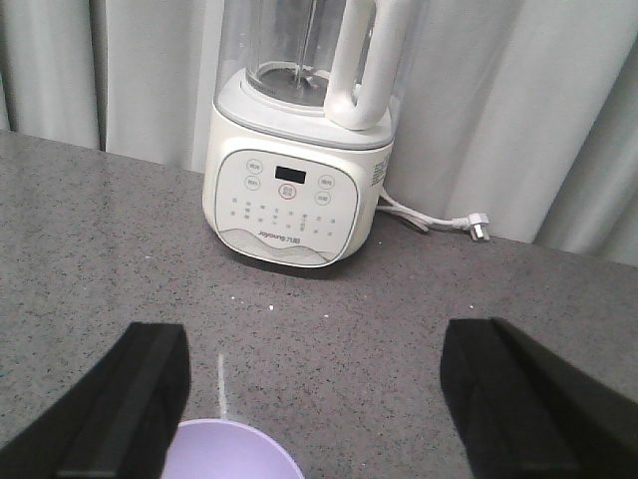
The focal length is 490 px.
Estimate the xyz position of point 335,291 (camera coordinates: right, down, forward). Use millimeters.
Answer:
(19, 76, 553)

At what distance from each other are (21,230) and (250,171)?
270mm

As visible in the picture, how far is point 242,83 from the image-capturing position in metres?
0.52

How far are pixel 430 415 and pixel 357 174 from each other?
0.23 metres

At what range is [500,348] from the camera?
0.10 meters

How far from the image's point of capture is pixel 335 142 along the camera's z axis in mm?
478

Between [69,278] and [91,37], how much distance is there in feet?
1.07

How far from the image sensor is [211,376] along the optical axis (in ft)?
1.43

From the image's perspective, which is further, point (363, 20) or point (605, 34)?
point (605, 34)

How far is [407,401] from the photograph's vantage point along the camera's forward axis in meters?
0.45

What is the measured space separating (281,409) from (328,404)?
42 mm

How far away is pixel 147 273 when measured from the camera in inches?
20.64

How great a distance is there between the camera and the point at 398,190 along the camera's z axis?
2.289ft

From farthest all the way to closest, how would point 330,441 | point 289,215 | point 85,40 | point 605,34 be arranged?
point 85,40
point 605,34
point 289,215
point 330,441

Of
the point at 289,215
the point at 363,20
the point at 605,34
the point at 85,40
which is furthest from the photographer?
the point at 85,40

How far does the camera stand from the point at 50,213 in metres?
0.58

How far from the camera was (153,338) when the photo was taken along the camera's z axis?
9.8cm

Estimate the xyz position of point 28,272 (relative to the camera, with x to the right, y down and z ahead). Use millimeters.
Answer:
(-288, 49, 496)

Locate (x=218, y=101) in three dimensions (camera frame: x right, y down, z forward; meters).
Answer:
(-0.101, -0.124, 0.503)

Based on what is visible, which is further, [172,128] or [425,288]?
[172,128]

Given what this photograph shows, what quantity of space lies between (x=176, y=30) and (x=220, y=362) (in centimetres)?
41.8

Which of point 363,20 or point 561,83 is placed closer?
point 363,20

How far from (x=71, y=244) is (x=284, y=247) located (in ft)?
0.76
